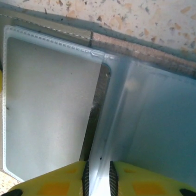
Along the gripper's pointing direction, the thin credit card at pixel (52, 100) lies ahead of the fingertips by 1.4 cm.
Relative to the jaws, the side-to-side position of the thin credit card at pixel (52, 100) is 2.4 cm to the left.
